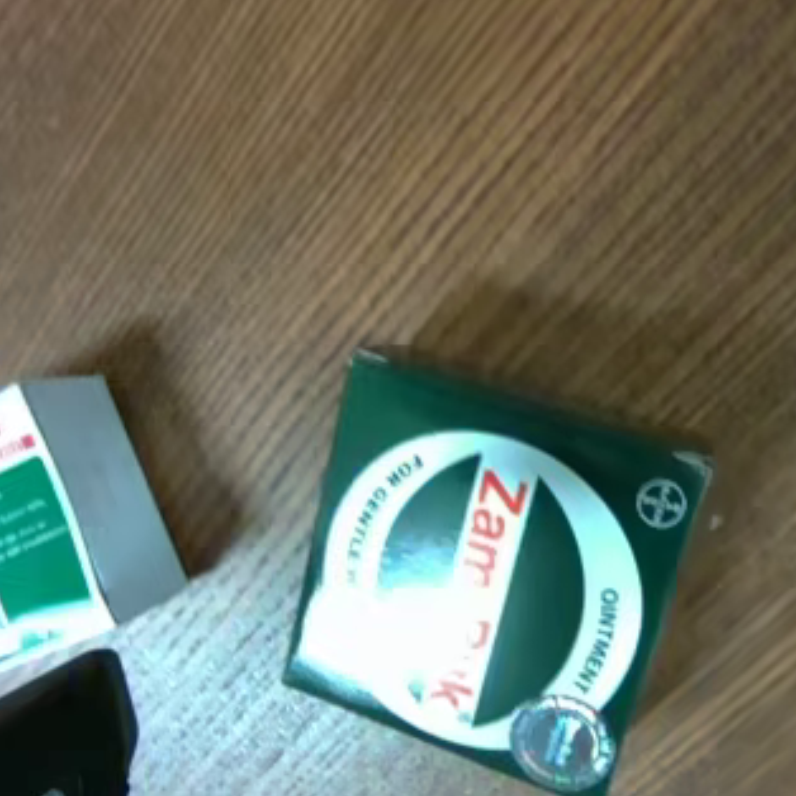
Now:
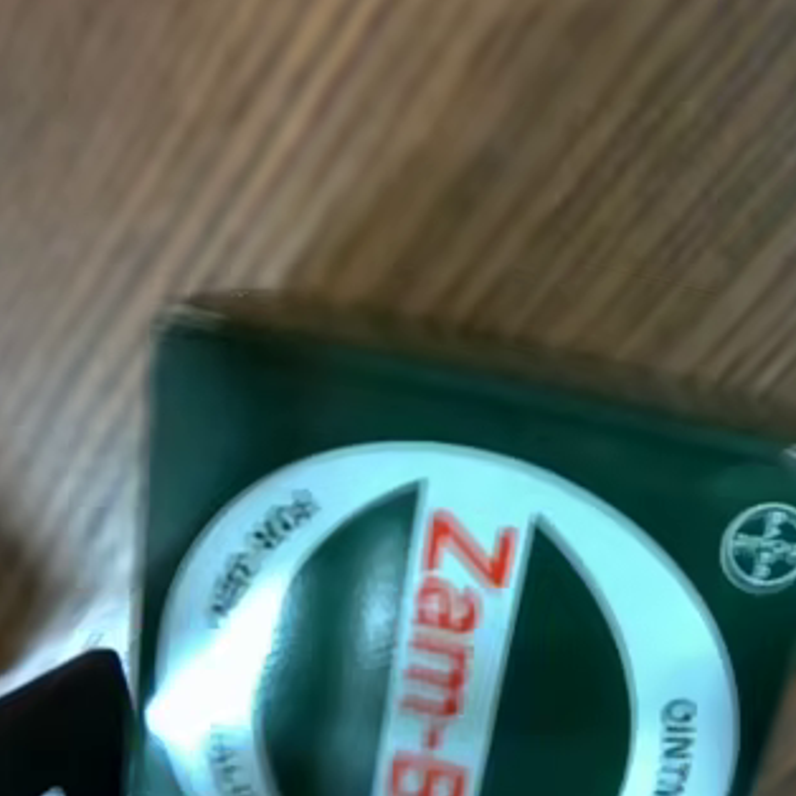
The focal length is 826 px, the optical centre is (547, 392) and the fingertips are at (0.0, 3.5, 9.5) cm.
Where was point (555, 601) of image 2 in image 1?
[545, 525]
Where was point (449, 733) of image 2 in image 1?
[483, 598]
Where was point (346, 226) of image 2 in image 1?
[450, 312]
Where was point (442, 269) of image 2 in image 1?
[506, 342]
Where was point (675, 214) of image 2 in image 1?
[642, 321]
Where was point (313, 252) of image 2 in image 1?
[429, 326]
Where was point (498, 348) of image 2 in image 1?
[532, 389]
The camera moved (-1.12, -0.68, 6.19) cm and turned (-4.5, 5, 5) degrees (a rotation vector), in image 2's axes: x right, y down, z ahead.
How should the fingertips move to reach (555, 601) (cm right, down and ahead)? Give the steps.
In image 1: (545, 525)
Lens distortion: small
With the camera's turn undone = (545, 525) rotated by (4.5, -5, -5) degrees = (482, 462)
Shift in y = 462 - 601 = -139 px
Pixels from centre = 462 - 392 = 70 px
Depth = (focal length · move down - pixels from centre · move ahead) / shift = (826 · (-0.68) - 70 · 6.19) / (-139) = (-561.68 - 433.3) / (-139) = -994.98 / (-139) = 7.2 cm
Right of the camera = (x - centre x) · depth / focal length = (555 - 547) · 7.2 / 826 = 0.1 cm
Down from the camera = (y - centre y) · depth / focal length = (601 - 392) · 7.2 / 826 = 1.8 cm
Offset = (right, down, depth) - fingertips = (0.1, 1.8, 7.2) - (0.0, 3.5, 9.5) = (0.1, -1.7, -2.3) cm
Would closing now pinch that exact spot? no
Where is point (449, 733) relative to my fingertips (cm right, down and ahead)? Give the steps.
In image 1: (483, 598)
Lens distortion: small
With the camera's turn undone = (483, 598) rotated by (4.5, -5, -5) degrees = (427, 540)
Shift in y = 540 - 733 = -193 px
Pixels from centre = 540 - 392 = 148 px
Depth = (focal length · move down - pixels from centre · move ahead) / shift = (826 · (-0.68) - 148 · 6.19) / (-193) = (-561.68 - 916.12) / (-193) = -1477.8 / (-193) = 7.7 cm
Right of the camera = (x - centre x) · depth / focal length = (449 - 547) · 7.7 / 826 = -0.9 cm
Down from the camera = (y - centre y) · depth / focal length = (733 - 392) · 7.7 / 826 = 3.2 cm
Offset = (right, down, depth) - fingertips = (-0.9, 3.2, 7.7) - (0.0, 3.5, 9.5) = (-0.9, -0.3, -1.8) cm
Would closing now pinch that exact spot? maybe
